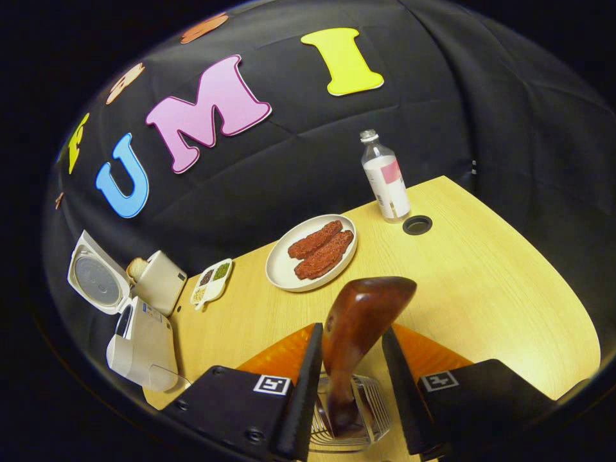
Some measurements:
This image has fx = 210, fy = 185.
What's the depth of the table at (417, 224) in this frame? It's 32.3 cm away.
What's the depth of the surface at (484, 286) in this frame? It's 16.7 cm away.
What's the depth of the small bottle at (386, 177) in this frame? It's 31.0 cm away.
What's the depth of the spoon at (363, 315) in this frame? It's 6.4 cm away.
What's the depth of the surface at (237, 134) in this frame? It's 48.0 cm away.
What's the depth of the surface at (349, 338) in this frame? It's 6.9 cm away.
